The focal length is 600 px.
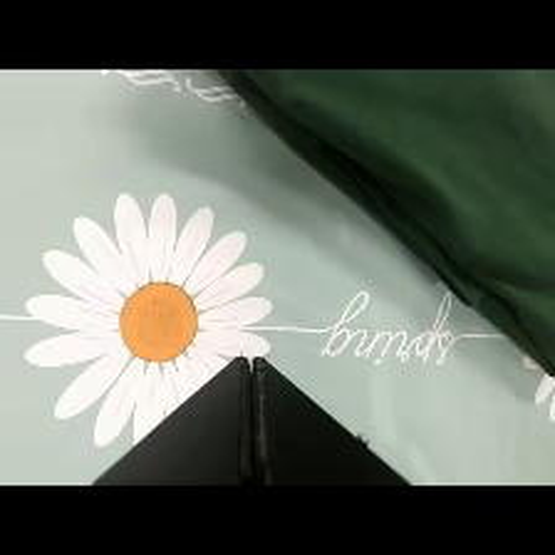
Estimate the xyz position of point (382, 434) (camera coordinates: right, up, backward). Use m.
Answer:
(0.072, -0.085, -0.343)

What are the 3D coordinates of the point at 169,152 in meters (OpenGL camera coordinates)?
(-0.042, 0.064, -0.282)

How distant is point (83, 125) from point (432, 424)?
0.850 feet

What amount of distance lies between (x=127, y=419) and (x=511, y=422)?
259 millimetres

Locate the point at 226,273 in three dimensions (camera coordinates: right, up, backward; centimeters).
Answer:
(-1.6, 0.7, -29.6)

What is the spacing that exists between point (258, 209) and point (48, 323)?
0.383 feet

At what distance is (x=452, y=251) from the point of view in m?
0.338

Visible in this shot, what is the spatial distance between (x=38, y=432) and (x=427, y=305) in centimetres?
22.7

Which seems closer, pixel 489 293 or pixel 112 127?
pixel 112 127

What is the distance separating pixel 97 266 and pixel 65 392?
0.188 feet

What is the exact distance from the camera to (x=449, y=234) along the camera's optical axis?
32.3 centimetres

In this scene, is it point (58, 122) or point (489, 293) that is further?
point (489, 293)

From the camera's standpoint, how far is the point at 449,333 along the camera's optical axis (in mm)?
367

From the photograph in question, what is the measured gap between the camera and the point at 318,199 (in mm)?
321

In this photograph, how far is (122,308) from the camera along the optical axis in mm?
271

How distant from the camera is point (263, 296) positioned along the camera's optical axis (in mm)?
306

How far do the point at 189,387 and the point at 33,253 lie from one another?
95 millimetres

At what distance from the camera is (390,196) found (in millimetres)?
339

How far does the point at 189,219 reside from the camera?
28.7cm

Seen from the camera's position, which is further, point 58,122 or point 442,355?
point 442,355

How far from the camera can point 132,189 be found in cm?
27.4
